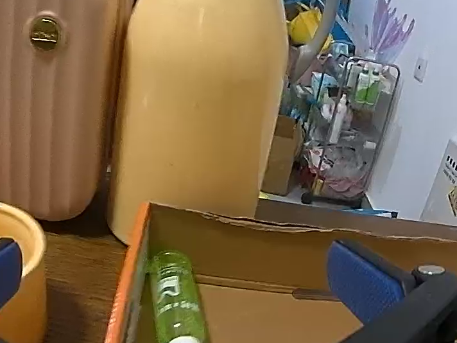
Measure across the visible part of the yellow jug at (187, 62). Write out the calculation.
Physical size ≈ 13.1 cm
Opposite edges: (124, 48), (283, 84)
Size in the image = √((283 − 124)² + (84 − 48)²) = 163 px
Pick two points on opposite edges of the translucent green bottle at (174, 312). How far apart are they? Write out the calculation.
Physical size ≈ 3.2 cm
Opposite edges: (154, 316), (201, 309)
Size in the image = √((201 − 154)² + (316 − 309)²) = 48 px
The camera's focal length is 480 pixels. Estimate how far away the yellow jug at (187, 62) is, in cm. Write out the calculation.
Distance = focal length × physical size / size in the image = 480 × 13.1 / 163 = 38.6 cm
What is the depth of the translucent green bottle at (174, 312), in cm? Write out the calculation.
Distance = focal length × physical size / size in the image = 480 × 3.2 / 48 = 32.0 cm
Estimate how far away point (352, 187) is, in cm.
205.0
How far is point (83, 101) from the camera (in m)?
0.364
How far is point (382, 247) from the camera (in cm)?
35.9
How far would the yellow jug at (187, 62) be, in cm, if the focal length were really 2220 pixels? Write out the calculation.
Distance = focal length × physical size / size in the image = 2220 × 13.1 / 163 = 178.4 cm
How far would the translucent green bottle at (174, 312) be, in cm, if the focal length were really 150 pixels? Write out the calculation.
Distance = focal length × physical size / size in the image = 150 × 3.2 / 48 = 10.0 cm
